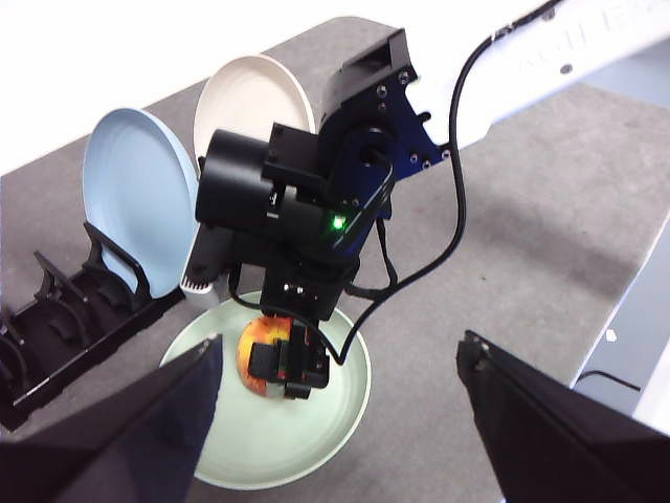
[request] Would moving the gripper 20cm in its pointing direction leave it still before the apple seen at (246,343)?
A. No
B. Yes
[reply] B
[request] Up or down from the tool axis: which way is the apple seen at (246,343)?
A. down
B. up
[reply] A
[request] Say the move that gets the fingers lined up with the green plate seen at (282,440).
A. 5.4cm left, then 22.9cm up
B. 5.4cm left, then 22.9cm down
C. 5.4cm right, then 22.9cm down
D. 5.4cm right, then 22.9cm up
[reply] B
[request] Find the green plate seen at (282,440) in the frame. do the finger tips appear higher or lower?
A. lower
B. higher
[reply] B
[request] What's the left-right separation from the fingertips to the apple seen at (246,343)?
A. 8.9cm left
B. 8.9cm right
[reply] A
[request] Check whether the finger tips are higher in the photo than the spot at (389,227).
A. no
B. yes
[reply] A
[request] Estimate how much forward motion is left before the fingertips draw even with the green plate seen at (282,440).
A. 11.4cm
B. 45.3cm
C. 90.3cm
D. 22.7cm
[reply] D
